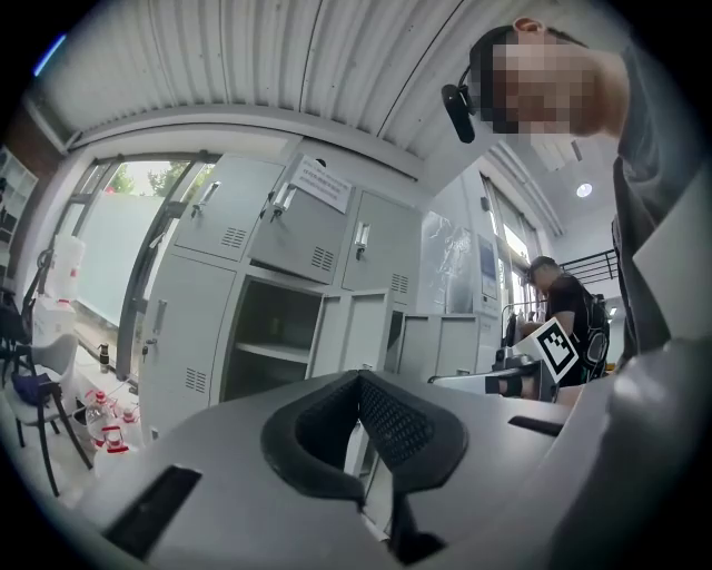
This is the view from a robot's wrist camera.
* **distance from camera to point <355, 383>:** 4 inches.
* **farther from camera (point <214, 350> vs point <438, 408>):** Point <214, 350>.
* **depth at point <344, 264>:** 22 inches.
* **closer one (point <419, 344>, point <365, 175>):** Point <419, 344>.
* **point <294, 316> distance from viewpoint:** 32 inches.
